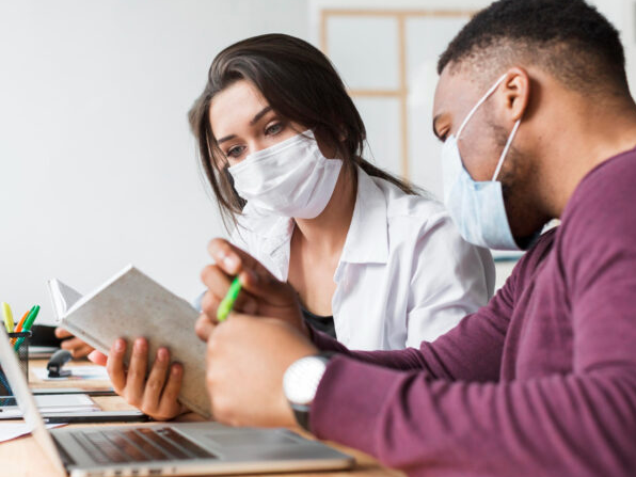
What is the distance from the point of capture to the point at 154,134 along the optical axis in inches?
124

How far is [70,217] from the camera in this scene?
10.2 ft

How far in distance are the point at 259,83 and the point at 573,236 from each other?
1071 millimetres

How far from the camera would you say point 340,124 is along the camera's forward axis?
1771mm

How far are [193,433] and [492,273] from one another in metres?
0.94

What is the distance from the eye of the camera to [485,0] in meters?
6.87

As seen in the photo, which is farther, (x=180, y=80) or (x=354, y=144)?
(x=180, y=80)

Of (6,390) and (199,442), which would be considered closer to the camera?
(199,442)

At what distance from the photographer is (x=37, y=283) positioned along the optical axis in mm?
3057

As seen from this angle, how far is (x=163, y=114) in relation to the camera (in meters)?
3.15

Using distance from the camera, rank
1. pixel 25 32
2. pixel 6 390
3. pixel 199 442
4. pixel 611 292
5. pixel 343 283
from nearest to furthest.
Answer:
pixel 611 292 → pixel 199 442 → pixel 6 390 → pixel 343 283 → pixel 25 32

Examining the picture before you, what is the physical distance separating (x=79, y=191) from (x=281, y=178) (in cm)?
165

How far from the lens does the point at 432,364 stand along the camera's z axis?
1207 mm

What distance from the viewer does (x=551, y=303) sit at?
793 millimetres

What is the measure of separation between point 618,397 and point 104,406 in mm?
891

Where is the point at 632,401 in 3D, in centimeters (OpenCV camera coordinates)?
(23, 12, 58)

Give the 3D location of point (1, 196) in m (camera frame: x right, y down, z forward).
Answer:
(-1.20, -0.16, 3.05)

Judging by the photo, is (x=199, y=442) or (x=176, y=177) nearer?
(x=199, y=442)

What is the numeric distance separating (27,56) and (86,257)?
810 mm

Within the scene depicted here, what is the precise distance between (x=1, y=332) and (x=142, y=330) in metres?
0.23

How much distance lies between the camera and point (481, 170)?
1.01 m

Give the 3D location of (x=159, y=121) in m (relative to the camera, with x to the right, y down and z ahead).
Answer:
(-0.62, -0.46, 3.15)

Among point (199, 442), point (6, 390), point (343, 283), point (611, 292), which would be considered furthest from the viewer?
point (343, 283)
